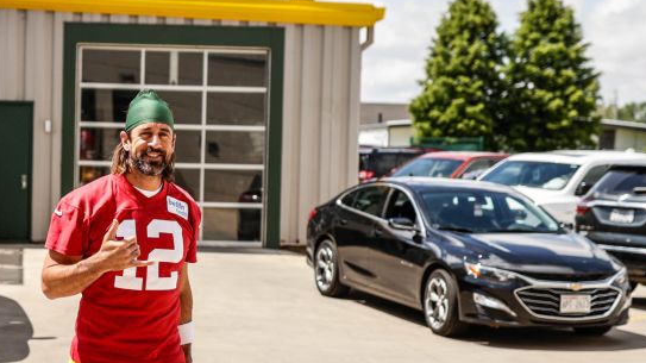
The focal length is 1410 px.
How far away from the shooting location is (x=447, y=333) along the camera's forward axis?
44.7 ft

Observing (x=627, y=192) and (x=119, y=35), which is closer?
(x=627, y=192)

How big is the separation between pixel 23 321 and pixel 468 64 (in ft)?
185

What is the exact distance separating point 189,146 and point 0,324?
11.2m

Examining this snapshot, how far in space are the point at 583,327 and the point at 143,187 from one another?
30.3 feet

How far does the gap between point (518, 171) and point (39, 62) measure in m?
7.84

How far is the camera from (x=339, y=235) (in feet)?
53.5

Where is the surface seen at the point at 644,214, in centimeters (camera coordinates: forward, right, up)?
(1672, 366, -40)

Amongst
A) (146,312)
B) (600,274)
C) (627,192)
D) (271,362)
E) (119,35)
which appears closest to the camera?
(146,312)

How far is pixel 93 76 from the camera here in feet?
76.6

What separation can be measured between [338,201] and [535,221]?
263 centimetres

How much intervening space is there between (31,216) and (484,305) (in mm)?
11334

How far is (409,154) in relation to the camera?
34872mm

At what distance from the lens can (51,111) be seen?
22870 mm

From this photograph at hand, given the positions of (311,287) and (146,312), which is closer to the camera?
(146,312)

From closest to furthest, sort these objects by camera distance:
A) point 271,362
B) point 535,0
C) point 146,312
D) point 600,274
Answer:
1. point 146,312
2. point 271,362
3. point 600,274
4. point 535,0

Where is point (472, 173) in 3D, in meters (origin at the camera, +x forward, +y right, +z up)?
(23.56, 2.43, 0.12)

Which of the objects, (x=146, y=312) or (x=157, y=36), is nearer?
(x=146, y=312)

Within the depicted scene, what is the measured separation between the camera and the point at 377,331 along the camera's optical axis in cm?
1386

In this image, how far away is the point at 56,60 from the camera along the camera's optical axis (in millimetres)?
22922

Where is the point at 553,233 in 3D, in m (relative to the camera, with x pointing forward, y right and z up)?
(14.67, 2.33, -0.54)

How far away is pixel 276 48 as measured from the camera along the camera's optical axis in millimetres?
23889

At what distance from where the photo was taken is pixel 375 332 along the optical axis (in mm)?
13765
